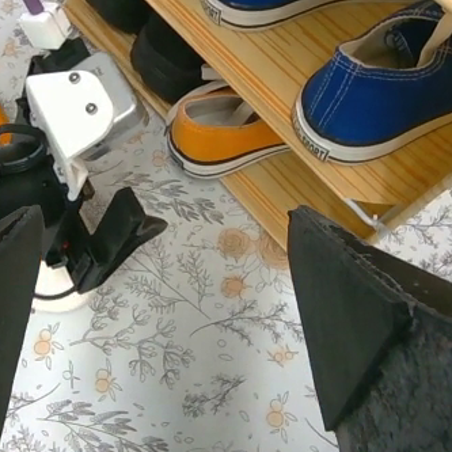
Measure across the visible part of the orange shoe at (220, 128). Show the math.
Physical size ≈ 7.8 cm
Opposite edges: (203, 88), (237, 169)
Size in pixels = √((237 − 203)² + (169 − 88)²) = 88 px
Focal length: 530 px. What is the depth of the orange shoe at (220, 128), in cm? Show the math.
Depth = focal length × physical size / size in pixels = 530 × 7.8 / 88 = 47.0 cm
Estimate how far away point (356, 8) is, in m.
0.407
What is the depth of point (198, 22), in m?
0.397
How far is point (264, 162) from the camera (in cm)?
49.9
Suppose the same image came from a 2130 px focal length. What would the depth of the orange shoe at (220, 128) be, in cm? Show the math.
Depth = focal length × physical size / size in pixels = 2130 × 7.8 / 88 = 188.8 cm
